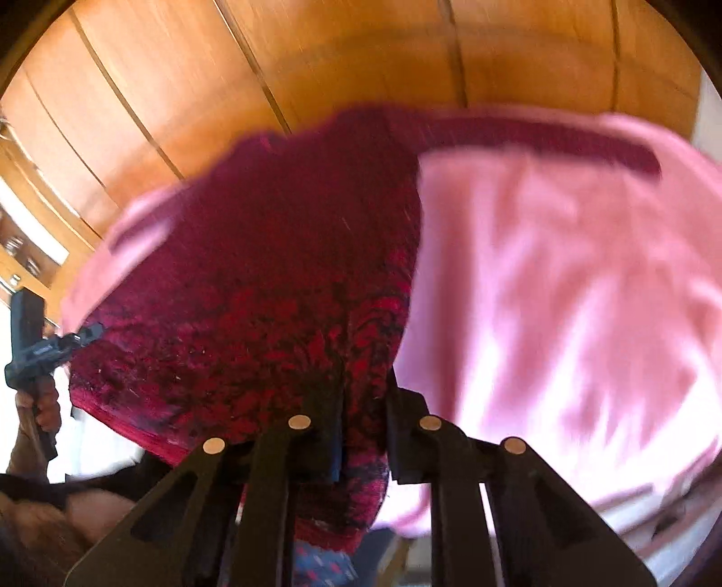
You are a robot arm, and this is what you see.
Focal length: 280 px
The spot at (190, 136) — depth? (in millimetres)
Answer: 513 millimetres.
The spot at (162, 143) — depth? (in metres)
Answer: It's roughly 0.514 metres from the lens.
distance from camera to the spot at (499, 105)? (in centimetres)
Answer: Its depth is about 41.7 centimetres.
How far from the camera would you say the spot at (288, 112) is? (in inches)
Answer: The camera is 18.7 inches from the spot at (288, 112).
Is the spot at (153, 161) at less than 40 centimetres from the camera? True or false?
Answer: false
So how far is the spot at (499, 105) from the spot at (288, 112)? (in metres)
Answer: 0.444 metres or so.
